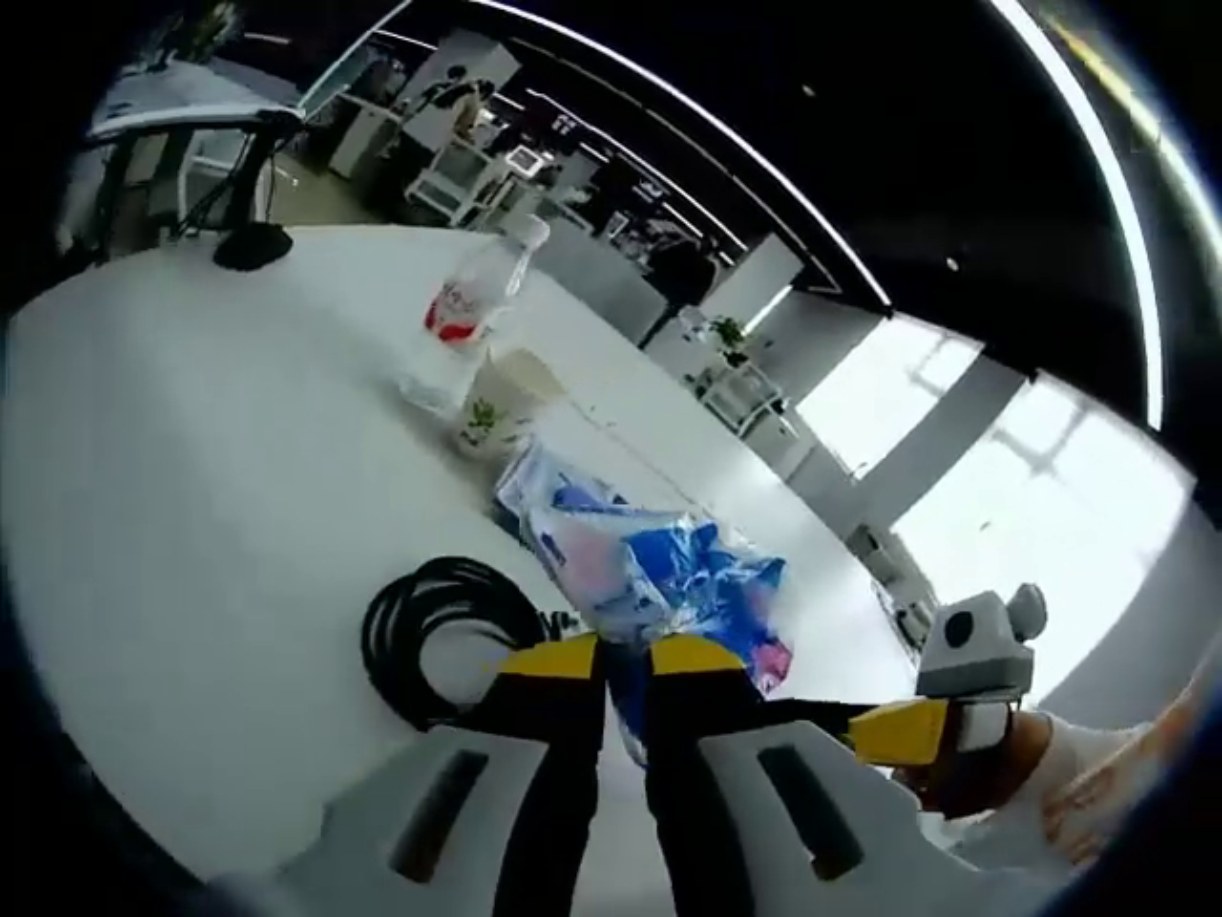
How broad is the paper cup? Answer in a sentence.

It's about 2.2 inches across.

